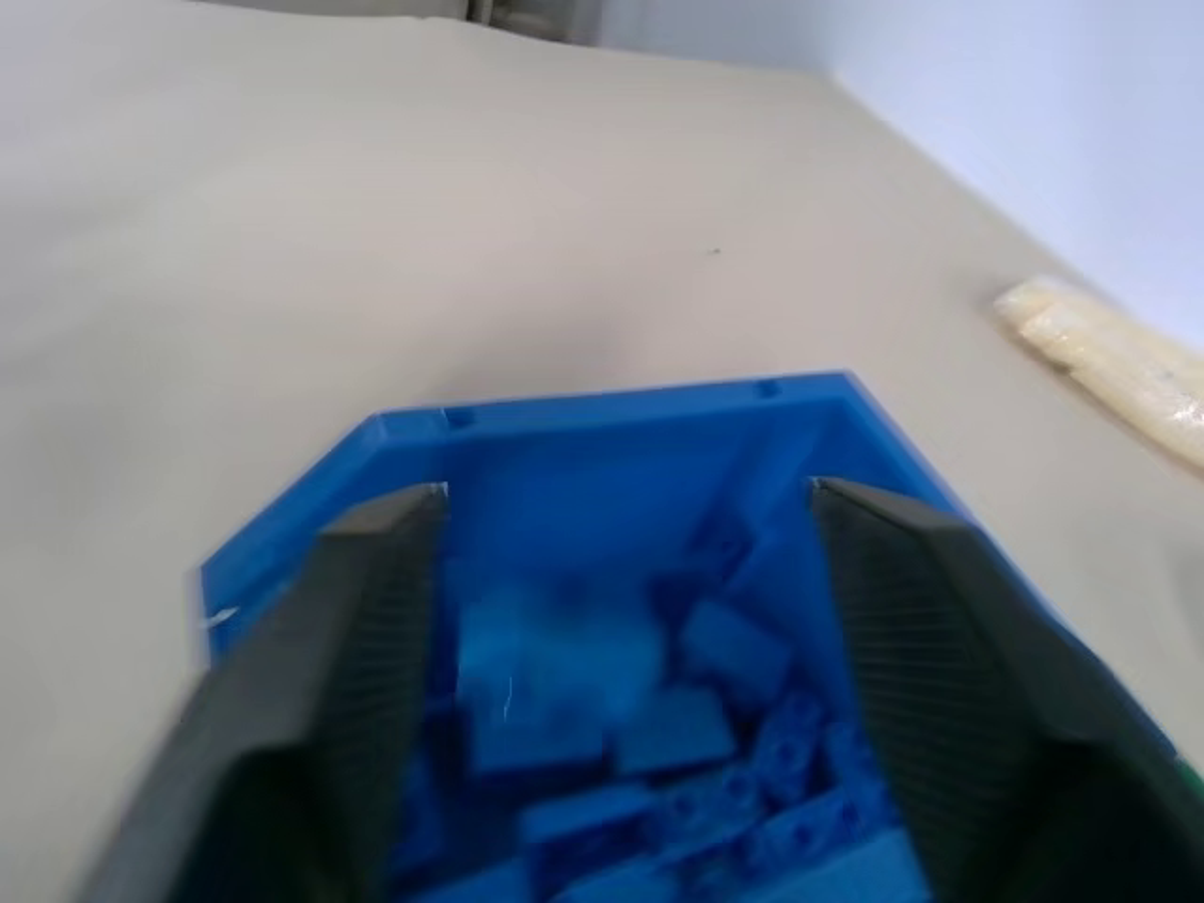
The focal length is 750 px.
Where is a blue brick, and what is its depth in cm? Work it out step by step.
Pixel: (574, 836)
Endpoints: (527, 854), (647, 814)
Size in pixels = √((647 - 527)² + (854 - 814)²) = 126 px
Real size ≈ 2.9 cm
Depth = focal length · real size / size in pixels = 750 · 2.9 / 126 = 17.3 cm
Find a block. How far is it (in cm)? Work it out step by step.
Pixel: (680, 728)
Endpoints: (664, 690), (677, 766)
Size in pixels = √((677 - 664)² + (766 - 690)²) = 77 px
Real size ≈ 1.9 cm
Depth = focal length · real size / size in pixels = 750 · 1.9 / 77 = 18.5 cm
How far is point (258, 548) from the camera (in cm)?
14.0
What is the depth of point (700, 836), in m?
0.171
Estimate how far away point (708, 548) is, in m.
0.239
